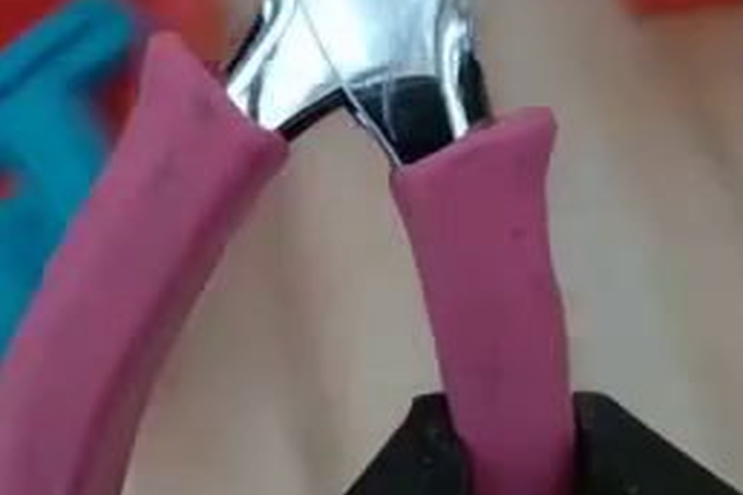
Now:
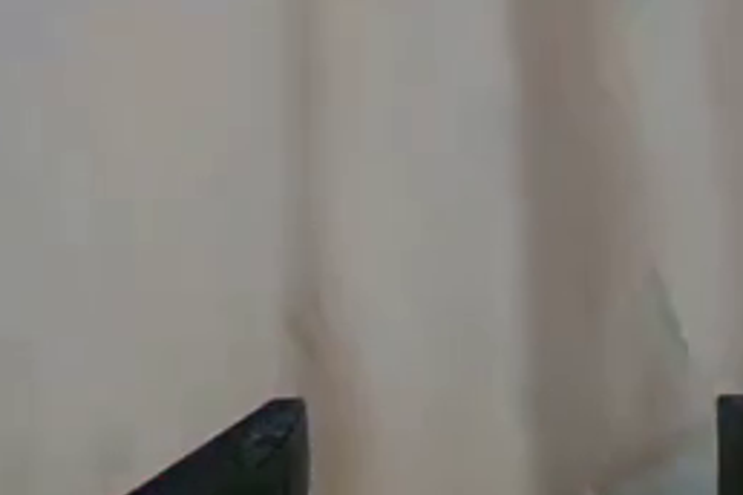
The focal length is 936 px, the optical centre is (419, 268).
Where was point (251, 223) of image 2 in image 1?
out of view
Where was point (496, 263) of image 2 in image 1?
out of view
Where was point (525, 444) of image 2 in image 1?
out of view
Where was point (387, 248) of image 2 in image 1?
out of view
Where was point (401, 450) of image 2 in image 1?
out of view
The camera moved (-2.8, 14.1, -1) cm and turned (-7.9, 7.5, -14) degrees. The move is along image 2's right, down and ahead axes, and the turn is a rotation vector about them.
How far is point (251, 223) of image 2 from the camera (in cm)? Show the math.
In image 1: out of view, so can't triangulate
Depth: about 19.5 cm
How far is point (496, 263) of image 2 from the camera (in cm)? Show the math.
In image 1: out of view, so can't triangulate
Depth: about 20.2 cm
